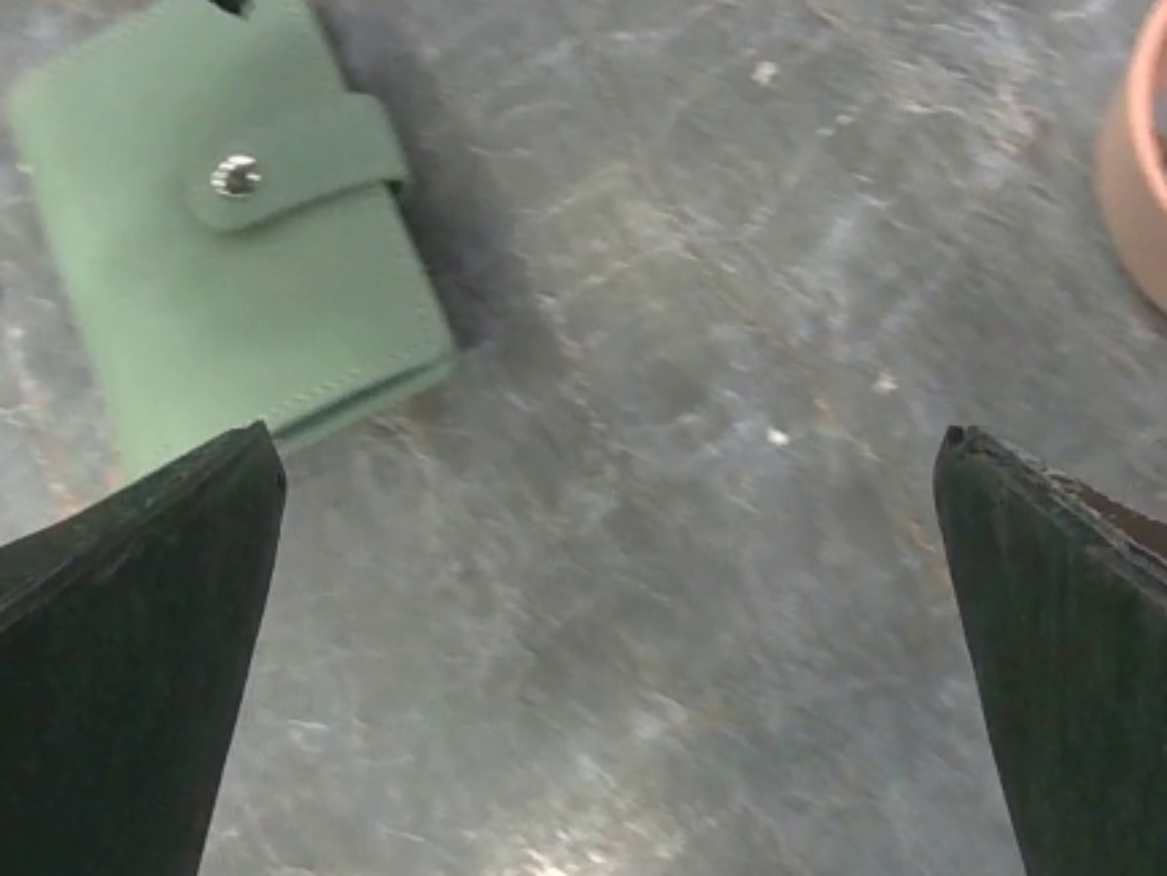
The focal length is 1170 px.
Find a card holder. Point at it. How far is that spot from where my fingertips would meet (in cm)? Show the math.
Where the fingertips would meet: pixel (604, 450), depth ~ 15.0 cm
Card holder: pixel (206, 152), depth ~ 25.0 cm
Forward = object depth - fingertip depth = 25.0 - 15.0 = 10.0 cm
Right of the fingertips ~ -8.7 cm
Down from the fingertips ~ -5.3 cm
Total distance = sqrt(forward**2 + right**2 + down**2) = sqrt(10.0**2 + (-8.7)**2 + (-5.3)**2) = 14.3 cm
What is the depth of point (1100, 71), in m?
0.241
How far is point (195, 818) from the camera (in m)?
0.119
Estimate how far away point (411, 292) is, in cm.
23.9
